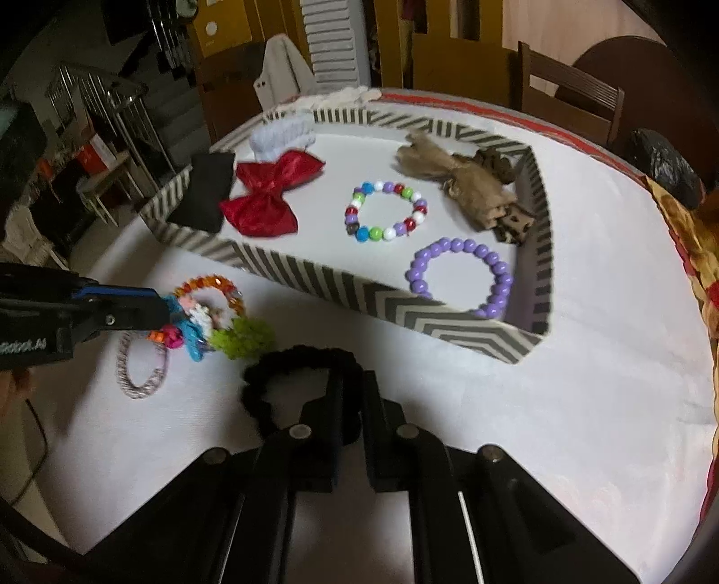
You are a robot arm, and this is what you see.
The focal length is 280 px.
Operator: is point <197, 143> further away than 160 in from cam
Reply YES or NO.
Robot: NO
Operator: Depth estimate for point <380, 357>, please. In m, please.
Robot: 0.15
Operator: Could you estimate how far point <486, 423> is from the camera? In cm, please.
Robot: 12
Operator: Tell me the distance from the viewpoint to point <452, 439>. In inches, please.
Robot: 5
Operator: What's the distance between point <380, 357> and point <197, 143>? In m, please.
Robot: 2.59
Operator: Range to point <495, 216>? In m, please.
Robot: 0.16
